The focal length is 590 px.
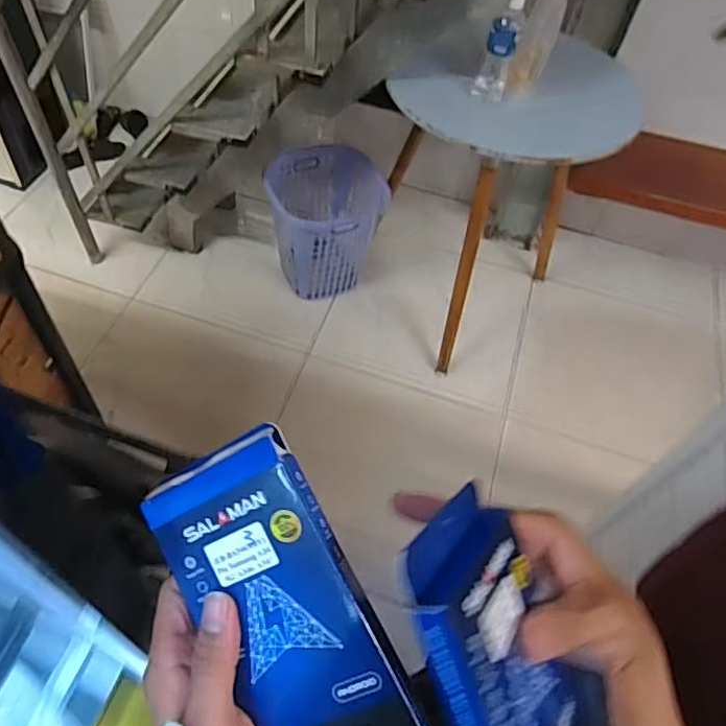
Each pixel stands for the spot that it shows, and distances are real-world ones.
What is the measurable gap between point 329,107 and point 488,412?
3.039ft

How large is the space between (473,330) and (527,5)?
3.061 ft

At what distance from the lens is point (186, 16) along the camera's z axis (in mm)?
1977

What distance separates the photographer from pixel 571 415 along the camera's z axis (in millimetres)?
1690

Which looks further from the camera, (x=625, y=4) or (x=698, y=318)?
(x=698, y=318)

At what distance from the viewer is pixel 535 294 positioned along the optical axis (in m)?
1.96

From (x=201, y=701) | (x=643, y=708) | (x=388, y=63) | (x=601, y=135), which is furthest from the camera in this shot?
(x=601, y=135)

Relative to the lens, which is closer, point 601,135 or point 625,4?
point 625,4

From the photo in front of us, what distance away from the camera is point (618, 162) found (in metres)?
1.47

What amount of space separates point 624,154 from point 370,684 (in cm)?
146.1

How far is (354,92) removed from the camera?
1.31m

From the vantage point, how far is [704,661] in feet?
1.65

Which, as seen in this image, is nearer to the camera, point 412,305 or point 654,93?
point 654,93

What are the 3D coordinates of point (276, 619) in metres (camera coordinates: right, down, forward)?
(-0.043, 0.125, 0.285)

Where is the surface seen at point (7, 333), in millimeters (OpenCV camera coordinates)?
(-684, -56, 1080)

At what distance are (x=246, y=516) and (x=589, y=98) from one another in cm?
160.5

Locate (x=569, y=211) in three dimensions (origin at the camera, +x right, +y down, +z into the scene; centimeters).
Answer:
(75.6, -55.9, 226.5)

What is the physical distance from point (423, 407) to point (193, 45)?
151.1 centimetres

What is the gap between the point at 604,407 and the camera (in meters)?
1.69

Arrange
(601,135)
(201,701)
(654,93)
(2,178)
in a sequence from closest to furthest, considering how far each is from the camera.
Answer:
(201,701)
(654,93)
(601,135)
(2,178)

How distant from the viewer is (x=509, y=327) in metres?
1.85

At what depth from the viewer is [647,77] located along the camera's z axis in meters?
1.43

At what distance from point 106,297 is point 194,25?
104.3cm
